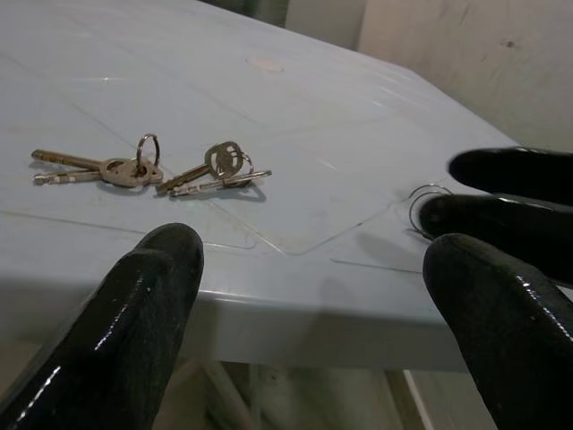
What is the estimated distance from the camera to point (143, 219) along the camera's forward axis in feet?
0.517

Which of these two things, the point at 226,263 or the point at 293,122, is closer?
the point at 226,263

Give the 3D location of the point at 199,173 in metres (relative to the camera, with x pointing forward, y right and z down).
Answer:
(0.197, -0.050, -0.022)

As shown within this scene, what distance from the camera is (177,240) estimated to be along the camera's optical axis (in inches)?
3.42

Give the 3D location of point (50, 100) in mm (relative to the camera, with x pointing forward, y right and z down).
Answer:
(213, -143, -67)

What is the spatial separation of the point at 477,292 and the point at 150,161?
0.170 meters

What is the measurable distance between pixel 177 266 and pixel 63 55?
28.4cm

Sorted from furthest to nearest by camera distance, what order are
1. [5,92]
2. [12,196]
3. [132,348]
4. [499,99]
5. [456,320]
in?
[499,99] > [5,92] > [12,196] > [456,320] > [132,348]

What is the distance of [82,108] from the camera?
21.7 centimetres

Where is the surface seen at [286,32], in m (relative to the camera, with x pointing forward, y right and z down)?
(0.718, -0.009, -0.360)

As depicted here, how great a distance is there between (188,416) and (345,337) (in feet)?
2.560

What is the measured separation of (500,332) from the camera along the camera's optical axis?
71 millimetres

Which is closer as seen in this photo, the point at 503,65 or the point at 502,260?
the point at 502,260

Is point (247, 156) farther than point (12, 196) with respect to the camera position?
Yes

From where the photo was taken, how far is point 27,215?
5.41 inches

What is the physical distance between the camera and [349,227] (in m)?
0.203

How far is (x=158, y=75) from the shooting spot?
0.305 meters

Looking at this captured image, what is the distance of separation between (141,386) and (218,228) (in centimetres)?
10.7

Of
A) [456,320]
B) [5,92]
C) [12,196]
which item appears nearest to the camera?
[456,320]

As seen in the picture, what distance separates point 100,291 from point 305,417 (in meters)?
0.911

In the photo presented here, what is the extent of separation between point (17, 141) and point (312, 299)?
0.518 feet

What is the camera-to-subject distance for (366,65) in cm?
70.2

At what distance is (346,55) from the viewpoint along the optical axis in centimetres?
72.9
